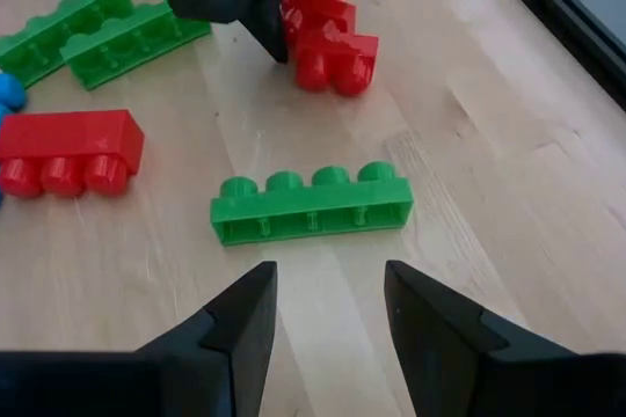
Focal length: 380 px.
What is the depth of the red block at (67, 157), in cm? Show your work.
Actual span ≈ 6.1 cm
Edges: (66, 112), (68, 196)
Span in pixels = √((68 − 66)² + (196 − 112)²) = 84 px
Distance from the camera = focal length × actual span / span in pixels = 380 × 6.1 / 84 = 27.6 cm
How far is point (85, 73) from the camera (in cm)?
31.5
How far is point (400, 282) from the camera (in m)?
0.090
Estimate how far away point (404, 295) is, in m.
0.089
